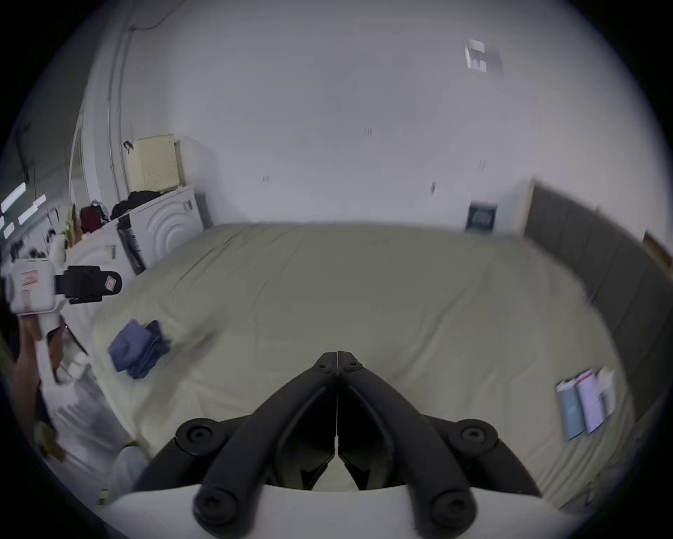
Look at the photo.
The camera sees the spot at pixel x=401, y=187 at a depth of 96 centimeters.
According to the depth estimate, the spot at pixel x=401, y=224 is 106 centimeters from the camera.
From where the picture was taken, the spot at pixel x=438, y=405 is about 26 centimeters away.
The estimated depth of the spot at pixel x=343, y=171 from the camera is 99 centimeters.
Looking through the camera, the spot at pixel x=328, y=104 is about 81 centimeters away.
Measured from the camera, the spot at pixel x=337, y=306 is 49 centimeters away.
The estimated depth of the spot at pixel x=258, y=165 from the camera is 109 centimeters.
